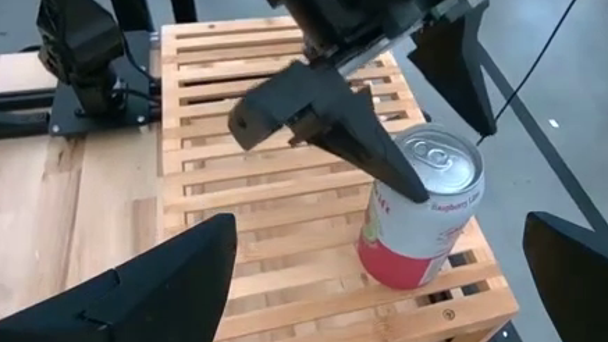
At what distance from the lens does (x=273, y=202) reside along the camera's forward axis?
385 millimetres

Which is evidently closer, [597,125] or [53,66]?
[53,66]

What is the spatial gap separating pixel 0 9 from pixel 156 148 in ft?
6.73

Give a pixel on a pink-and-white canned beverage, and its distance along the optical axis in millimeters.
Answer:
[409,239], 285 millimeters

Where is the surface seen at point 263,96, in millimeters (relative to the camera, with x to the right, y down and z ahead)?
(-17, -33, 198)

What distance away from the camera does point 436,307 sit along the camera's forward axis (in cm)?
33.2

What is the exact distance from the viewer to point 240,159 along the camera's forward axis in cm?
41.4

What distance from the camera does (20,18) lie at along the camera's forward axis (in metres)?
2.11

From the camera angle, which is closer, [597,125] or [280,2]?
[280,2]

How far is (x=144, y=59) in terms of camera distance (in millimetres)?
704

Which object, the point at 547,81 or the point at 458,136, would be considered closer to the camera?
the point at 458,136

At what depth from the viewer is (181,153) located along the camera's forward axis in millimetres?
414

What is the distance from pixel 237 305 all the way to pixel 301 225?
77 mm

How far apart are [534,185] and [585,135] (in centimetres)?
42.1

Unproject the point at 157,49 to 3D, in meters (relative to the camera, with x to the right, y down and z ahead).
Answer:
(-0.237, -0.199, 0.750)

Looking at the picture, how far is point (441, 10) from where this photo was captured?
0.26 meters

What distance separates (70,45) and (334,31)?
412 millimetres

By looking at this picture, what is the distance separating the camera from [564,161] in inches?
68.43
